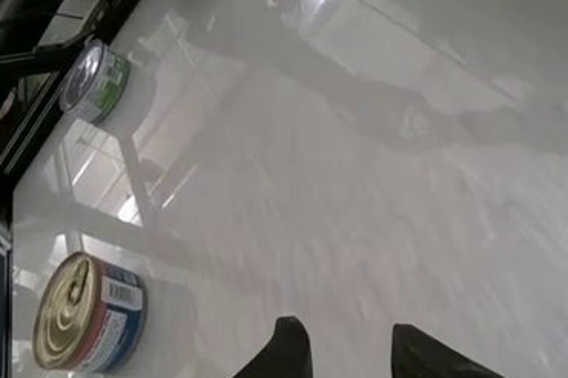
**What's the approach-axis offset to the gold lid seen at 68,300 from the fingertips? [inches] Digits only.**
8.9

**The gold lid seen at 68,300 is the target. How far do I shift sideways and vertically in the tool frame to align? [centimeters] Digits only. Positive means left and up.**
18.0, -9.8

